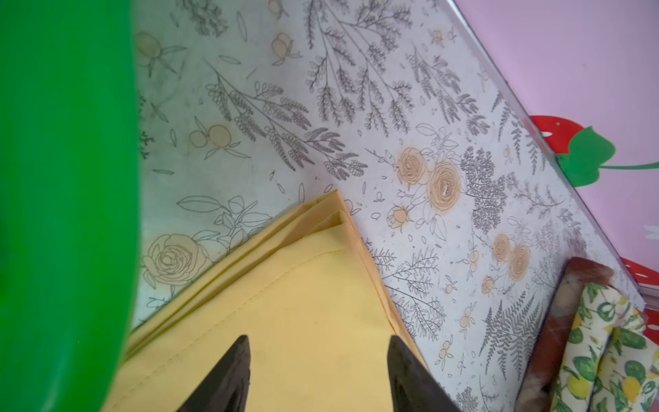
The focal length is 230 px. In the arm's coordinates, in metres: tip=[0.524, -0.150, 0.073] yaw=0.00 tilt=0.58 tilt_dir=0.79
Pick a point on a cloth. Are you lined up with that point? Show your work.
Cloth: at (296, 292)
Spot straight below the gripper: (279, 295)
Offset right in the image ≈ 0.011 m
Offset up in the image ≈ 0.001 m
Image right, in the arm's axes = (cos(yaw), sin(yaw)) = (cos(0.00), sin(0.00)) = (1.000, 0.000)
Image up, in the arm's axes = (-sin(yaw), cos(yaw)) = (0.000, 1.000)
Move = offset right · image right + offset up · image up = 0.011 · (1.000, 0.000) + 0.001 · (0.000, 1.000) = (0.011, 0.001) m
Target = tip + move = (0.524, -0.150) + (0.011, 0.001) = (0.535, -0.149) m
Length of the move = √(0.011² + 0.001²) = 0.011 m
Lined up (within 0.02 m)? 0.011 < 0.02, so yes
